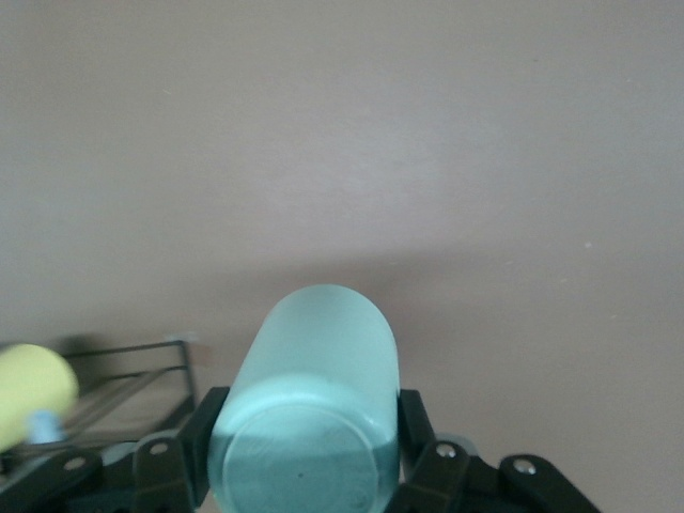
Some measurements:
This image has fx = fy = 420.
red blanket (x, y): not in frame
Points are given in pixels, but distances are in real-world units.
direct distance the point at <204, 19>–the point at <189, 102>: 80 millimetres
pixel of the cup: <315, 364>
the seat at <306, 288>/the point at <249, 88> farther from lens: not in frame
